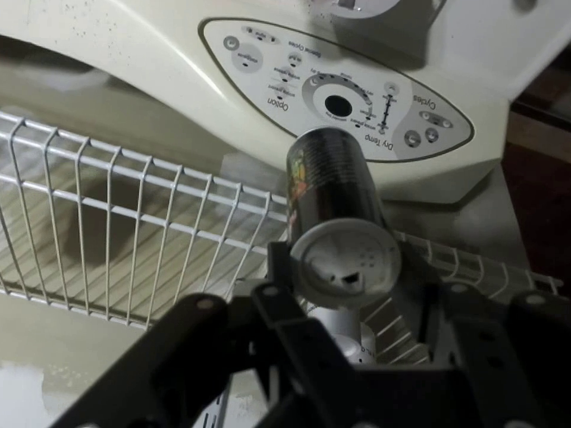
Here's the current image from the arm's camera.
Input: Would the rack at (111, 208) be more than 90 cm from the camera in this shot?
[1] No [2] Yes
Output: 1
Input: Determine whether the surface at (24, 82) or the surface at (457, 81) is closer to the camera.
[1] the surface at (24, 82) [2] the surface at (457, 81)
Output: 2
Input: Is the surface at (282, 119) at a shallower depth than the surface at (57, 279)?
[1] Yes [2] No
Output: 1
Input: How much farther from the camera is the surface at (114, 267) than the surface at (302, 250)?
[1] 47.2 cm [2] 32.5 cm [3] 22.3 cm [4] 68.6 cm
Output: 1
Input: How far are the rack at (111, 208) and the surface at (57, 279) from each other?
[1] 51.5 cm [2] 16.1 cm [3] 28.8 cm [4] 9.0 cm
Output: 3
